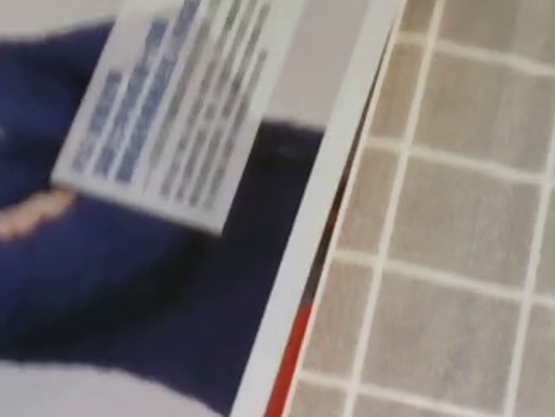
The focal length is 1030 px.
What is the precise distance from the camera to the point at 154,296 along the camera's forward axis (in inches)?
11.46

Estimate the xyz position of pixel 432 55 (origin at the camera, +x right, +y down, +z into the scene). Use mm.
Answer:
(55, -54, 361)

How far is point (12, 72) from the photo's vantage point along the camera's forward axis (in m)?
0.308

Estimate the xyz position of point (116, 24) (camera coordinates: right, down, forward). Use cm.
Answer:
(-4.8, -5.5, 31.1)

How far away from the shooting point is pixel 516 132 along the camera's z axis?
0.354 m

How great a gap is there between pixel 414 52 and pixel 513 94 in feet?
0.124

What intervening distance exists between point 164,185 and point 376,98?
0.229 ft

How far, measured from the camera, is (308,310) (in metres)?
0.294

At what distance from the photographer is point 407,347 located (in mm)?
333

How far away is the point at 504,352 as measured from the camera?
33.3 centimetres

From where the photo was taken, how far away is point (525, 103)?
0.357 m

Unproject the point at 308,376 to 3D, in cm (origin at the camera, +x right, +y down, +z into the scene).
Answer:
(1.0, 5.3, 33.0)

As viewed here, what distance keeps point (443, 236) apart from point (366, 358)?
48mm

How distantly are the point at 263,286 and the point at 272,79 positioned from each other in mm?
62

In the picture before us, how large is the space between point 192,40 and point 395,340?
0.115 m

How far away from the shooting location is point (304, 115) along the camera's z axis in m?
0.305

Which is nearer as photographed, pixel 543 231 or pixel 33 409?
pixel 33 409

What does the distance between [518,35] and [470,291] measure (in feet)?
0.313

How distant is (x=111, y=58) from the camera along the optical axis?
30.9 centimetres

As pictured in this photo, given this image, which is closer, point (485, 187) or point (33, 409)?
point (33, 409)
